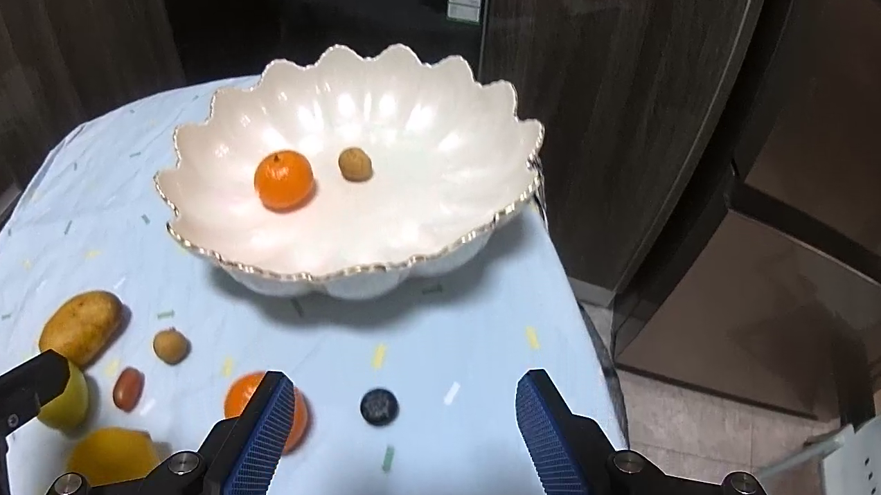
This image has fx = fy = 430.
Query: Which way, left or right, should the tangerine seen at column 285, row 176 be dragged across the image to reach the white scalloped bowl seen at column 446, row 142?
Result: Right.
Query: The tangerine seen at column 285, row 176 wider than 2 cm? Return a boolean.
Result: True
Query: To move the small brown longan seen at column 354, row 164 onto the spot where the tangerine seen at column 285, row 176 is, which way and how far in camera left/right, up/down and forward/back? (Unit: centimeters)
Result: Left by 4.9 cm, down by 1.4 cm, back by 2.7 cm.
